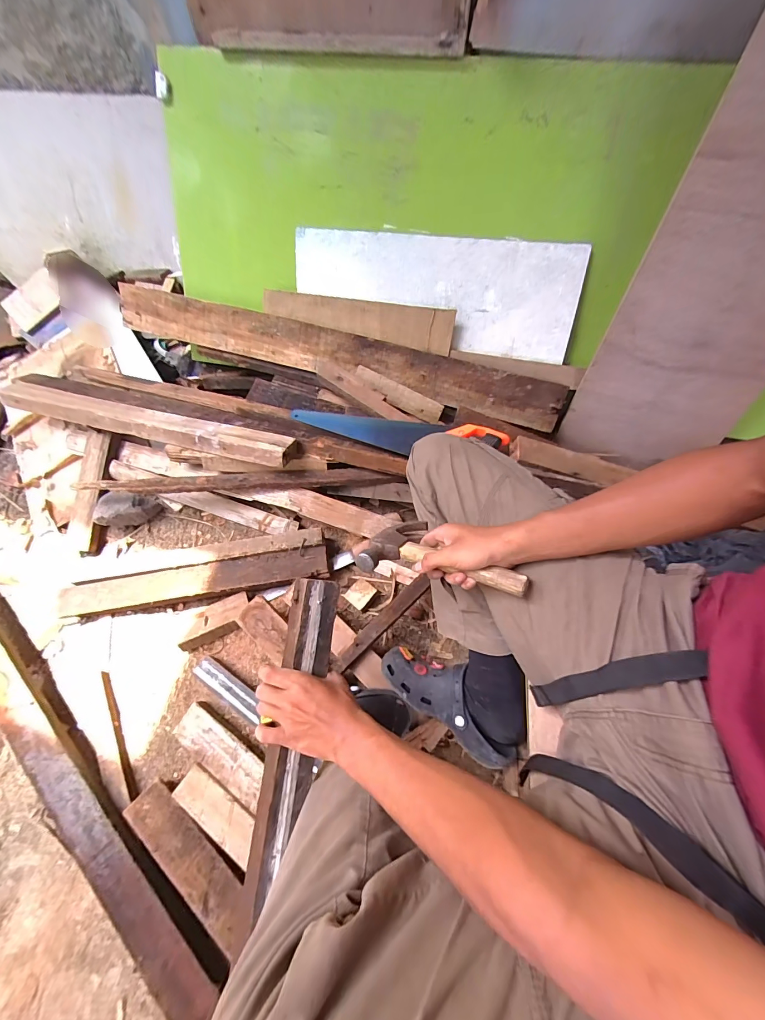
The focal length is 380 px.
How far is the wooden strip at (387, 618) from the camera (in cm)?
70.8
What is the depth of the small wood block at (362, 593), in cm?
79.9
